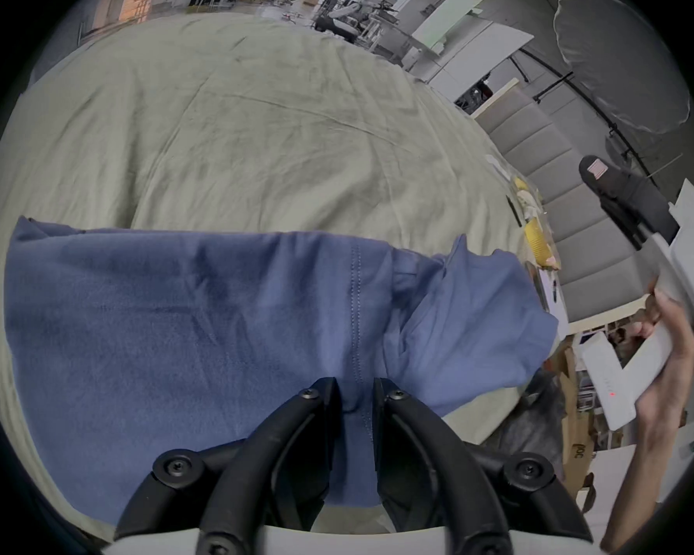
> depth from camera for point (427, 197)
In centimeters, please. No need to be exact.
Approx. 22 centimeters.
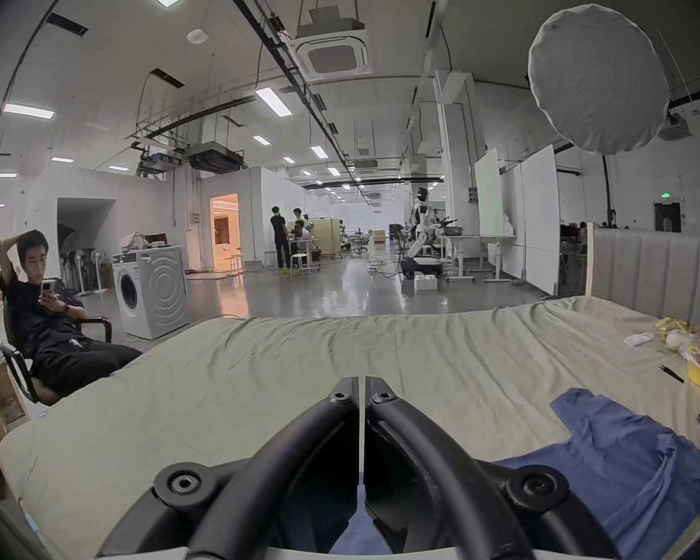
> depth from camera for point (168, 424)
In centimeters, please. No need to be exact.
Approx. 39 centimeters.
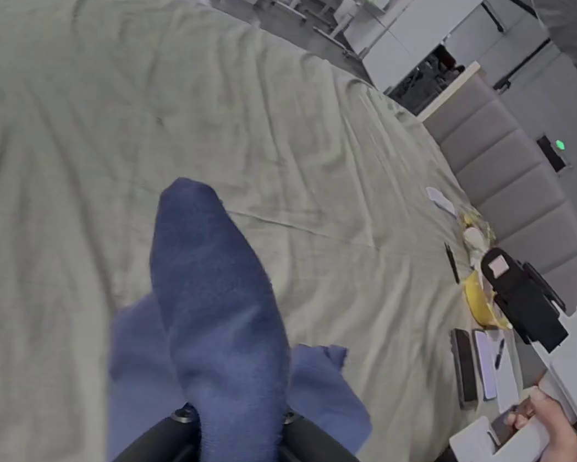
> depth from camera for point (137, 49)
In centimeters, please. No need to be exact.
Approx. 45 centimeters.
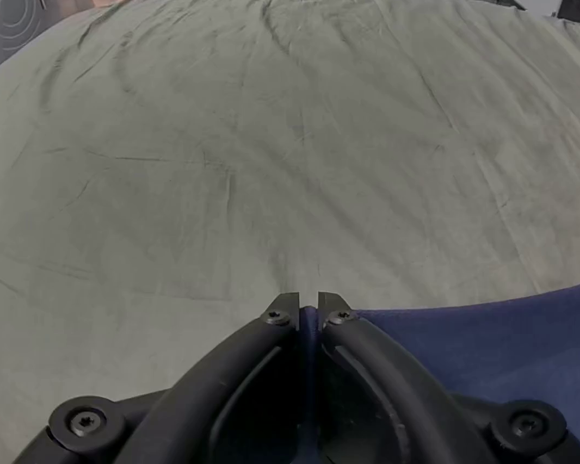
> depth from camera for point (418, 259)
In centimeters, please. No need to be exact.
Approx. 19 centimeters.
